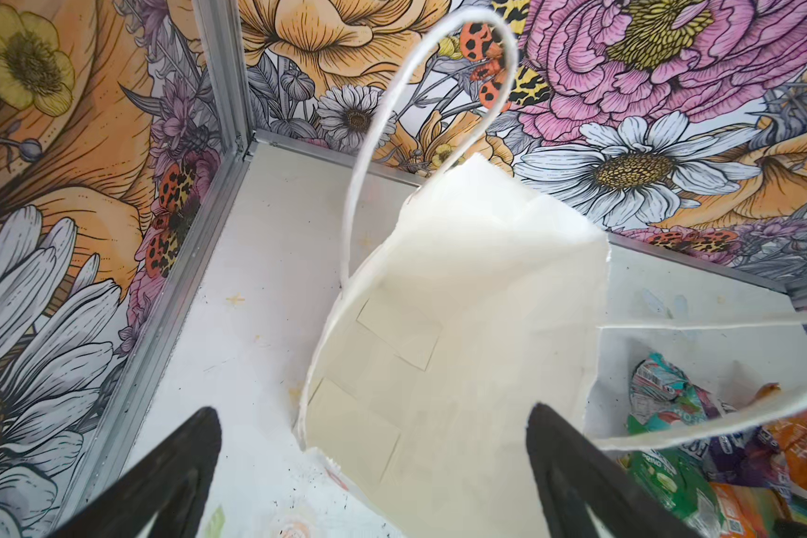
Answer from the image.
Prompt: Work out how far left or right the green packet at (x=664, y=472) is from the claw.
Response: right 322 mm

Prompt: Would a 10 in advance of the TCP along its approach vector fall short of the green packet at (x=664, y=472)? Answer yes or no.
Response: no

